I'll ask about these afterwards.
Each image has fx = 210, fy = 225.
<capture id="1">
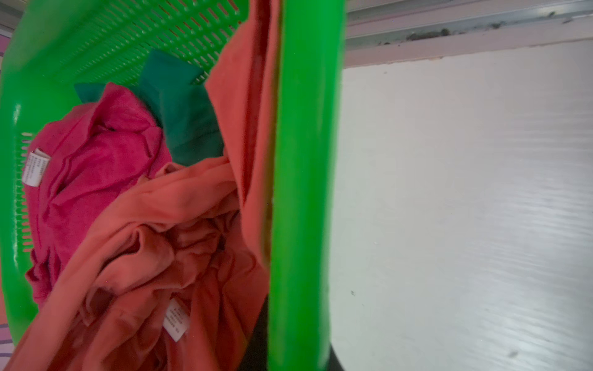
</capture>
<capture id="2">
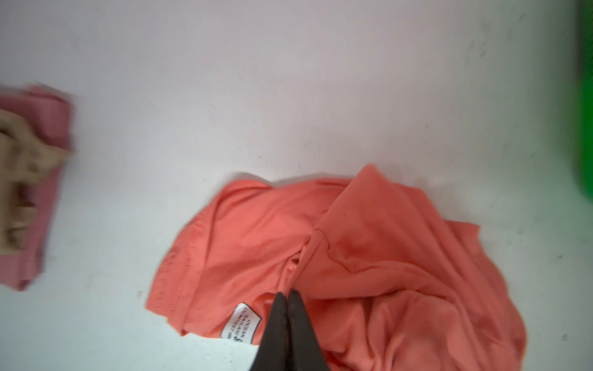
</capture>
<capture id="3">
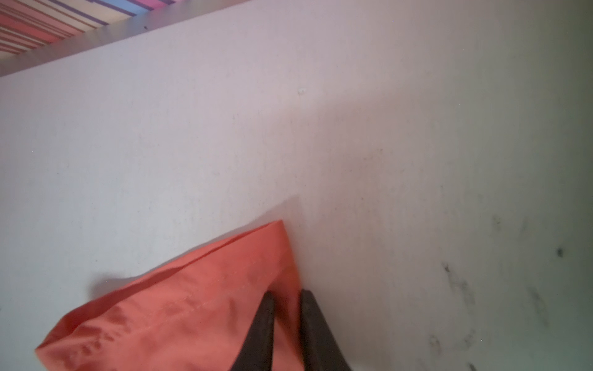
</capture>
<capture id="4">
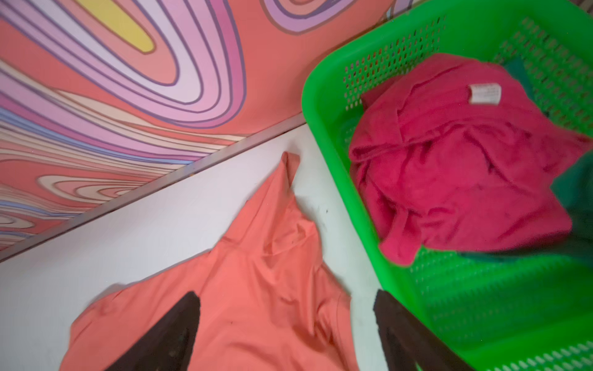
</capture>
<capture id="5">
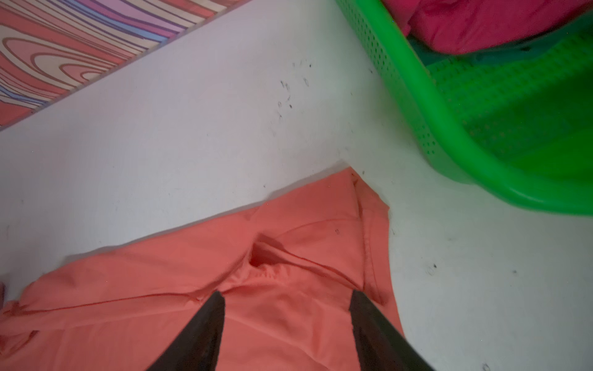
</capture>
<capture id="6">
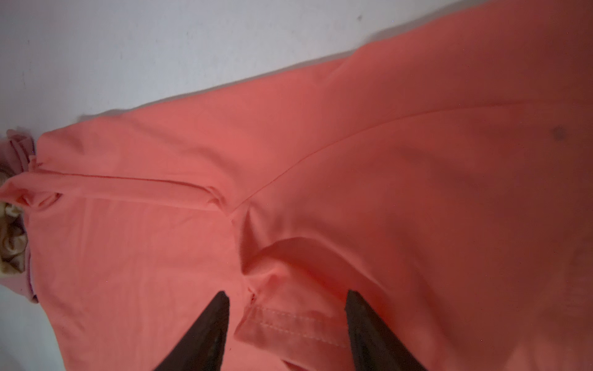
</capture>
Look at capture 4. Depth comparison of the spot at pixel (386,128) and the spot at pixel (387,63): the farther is the spot at pixel (387,63).
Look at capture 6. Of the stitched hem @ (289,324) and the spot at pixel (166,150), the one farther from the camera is the spot at pixel (166,150).
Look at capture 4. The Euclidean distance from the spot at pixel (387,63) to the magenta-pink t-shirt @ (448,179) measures 16.0 centimeters.
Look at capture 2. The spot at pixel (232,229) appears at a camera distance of 22.7 centimeters.
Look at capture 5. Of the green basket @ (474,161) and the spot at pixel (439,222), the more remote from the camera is the spot at pixel (439,222).
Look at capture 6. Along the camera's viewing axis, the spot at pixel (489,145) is 9.1 centimeters out.
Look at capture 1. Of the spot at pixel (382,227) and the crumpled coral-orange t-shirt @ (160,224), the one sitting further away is the spot at pixel (382,227).
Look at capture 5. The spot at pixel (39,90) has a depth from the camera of 39.8 centimeters.
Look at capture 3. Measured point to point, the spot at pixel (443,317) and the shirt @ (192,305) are 11.3 centimeters apart.
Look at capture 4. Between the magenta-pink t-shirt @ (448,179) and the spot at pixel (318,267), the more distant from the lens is the spot at pixel (318,267).
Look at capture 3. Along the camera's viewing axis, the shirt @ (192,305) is 10.3 centimeters out.
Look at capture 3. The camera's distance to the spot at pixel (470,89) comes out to 9.5 centimeters.
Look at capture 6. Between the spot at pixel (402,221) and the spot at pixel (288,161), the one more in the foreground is the spot at pixel (402,221).
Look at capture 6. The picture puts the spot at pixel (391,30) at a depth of 10.8 centimeters.
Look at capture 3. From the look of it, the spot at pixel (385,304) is 9.1 centimeters from the camera.
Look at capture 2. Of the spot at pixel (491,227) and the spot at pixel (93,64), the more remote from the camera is the spot at pixel (93,64).
